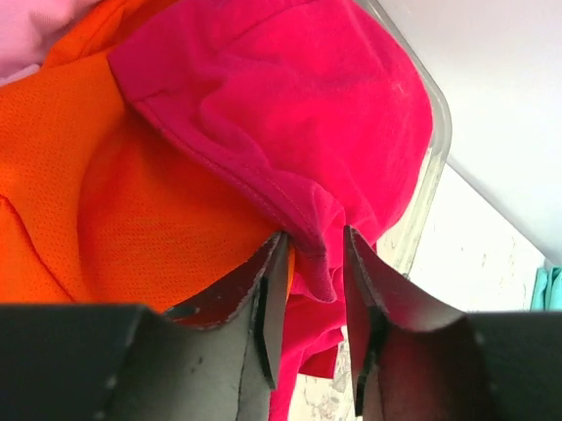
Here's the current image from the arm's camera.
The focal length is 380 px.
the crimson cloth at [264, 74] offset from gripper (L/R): left: 24 mm
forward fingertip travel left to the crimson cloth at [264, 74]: 77 mm
